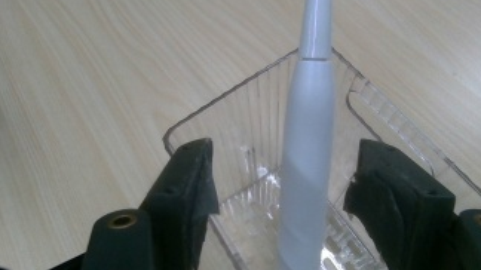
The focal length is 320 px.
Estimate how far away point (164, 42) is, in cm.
31.5
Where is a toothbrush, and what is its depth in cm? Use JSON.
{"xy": [309, 129], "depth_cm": 14.3}
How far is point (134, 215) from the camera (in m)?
0.068
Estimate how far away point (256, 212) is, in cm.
23.2
